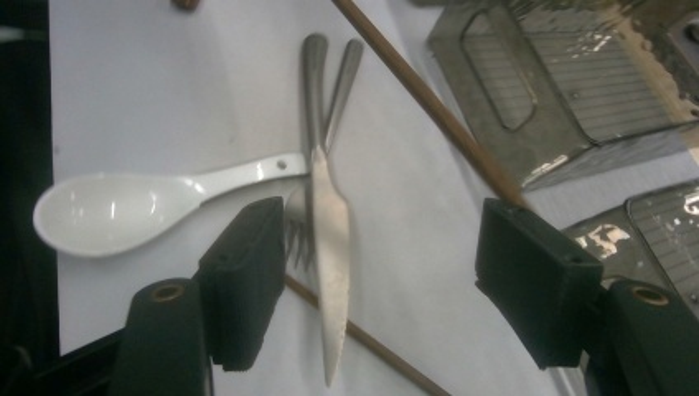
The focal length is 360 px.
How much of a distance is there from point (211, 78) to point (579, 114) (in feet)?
0.999

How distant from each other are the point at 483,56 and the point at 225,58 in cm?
17.9

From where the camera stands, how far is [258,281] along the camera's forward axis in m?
0.076

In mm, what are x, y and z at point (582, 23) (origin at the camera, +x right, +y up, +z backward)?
(237, 176, -360)

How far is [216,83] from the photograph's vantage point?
232 mm

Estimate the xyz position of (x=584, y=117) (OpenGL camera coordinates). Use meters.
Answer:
(0.208, 0.071, -0.315)

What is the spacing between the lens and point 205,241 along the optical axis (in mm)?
193

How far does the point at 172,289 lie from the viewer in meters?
0.066

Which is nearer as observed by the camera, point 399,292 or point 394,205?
point 399,292

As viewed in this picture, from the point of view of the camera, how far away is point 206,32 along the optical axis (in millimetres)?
245

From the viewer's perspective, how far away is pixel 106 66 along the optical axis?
21.6 cm

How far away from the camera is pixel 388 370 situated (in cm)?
19.3

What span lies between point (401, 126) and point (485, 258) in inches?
6.92

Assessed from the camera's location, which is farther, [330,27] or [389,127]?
[330,27]

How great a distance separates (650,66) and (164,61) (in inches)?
17.74

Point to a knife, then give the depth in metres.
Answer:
[328, 248], 0.193 metres

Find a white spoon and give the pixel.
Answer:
[124, 205]

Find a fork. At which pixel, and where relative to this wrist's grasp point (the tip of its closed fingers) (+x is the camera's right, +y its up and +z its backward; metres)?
(319, 149), offset (-0.027, 0.037, -0.109)

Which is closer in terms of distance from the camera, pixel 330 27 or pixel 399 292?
pixel 399 292

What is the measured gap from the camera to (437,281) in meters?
0.220
